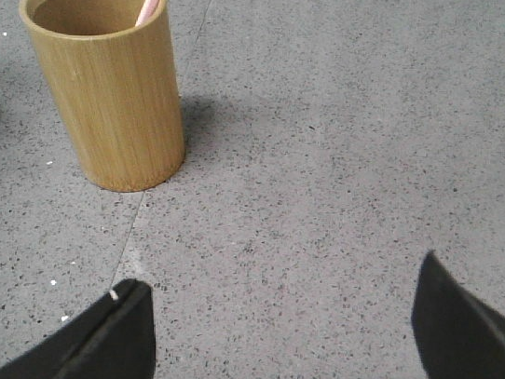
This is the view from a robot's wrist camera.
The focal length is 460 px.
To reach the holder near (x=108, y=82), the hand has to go left.
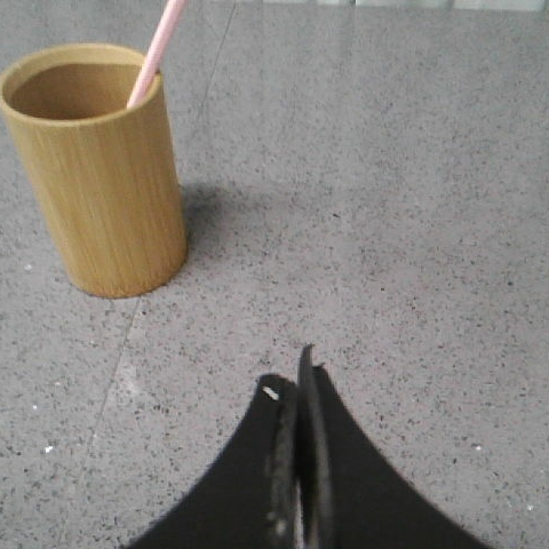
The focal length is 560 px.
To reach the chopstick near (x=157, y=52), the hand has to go left.
